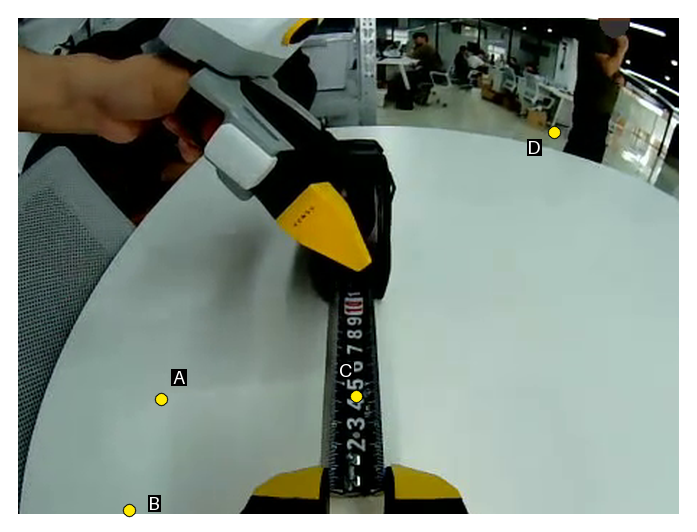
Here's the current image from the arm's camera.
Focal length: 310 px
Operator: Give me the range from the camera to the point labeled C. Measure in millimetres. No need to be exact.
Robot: 120 mm
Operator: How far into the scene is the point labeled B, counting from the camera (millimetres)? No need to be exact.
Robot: 92 mm
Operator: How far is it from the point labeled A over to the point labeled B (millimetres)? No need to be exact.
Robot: 74 mm
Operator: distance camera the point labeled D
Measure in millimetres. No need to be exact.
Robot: 3177 mm
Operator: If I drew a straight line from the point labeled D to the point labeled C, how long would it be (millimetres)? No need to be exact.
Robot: 4548 mm
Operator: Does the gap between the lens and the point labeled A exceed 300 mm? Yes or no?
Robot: No
